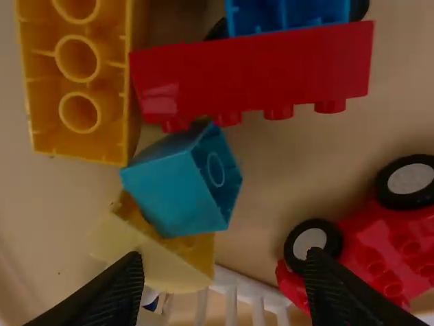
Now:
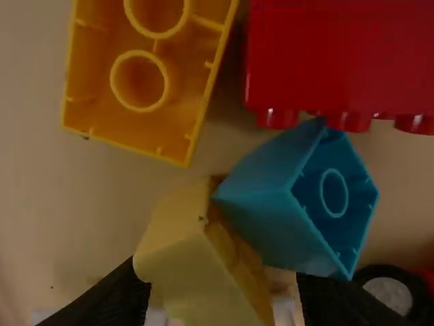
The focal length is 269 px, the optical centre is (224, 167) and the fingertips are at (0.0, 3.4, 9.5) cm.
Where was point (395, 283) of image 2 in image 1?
[316, 230]
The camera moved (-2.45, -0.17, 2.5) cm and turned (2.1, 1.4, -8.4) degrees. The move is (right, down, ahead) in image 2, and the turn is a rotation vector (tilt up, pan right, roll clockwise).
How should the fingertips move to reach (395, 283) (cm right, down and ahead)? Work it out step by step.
In image 1: (316, 230)
Lens distortion: small
Corrected for the turn = (316, 230) rotated by (-2.1, -1.4, 8.4) degrees = (299, 252)
Parallax in x = 299 - 395 = -96 px
Pixels from centre = 299 - 224 = 75 px
Depth = (focal length · move right - pixels from centre · move ahead) / parallax = (269 · (-2.45) - 75 · 2.5) / (-96) = (-659.05 - 187.5) / (-96) = -846.55 / (-96) = 8.8 cm
Right of the camera = (x - centre x) · depth / focal length = (395 - 224) · 8.8 / 269 = 5.6 cm
Down from the camera = (y - centre y) · depth / focal length = (283 - 167) · 8.8 / 269 = 3.8 cm
From the fingertips = (right, down, depth) - fingertips = (5.6, 3.8, 8.8) - (0.0, 3.4, 9.5) = (5.6, 0.4, -0.7) cm
Is that point where the fingertips would close? no
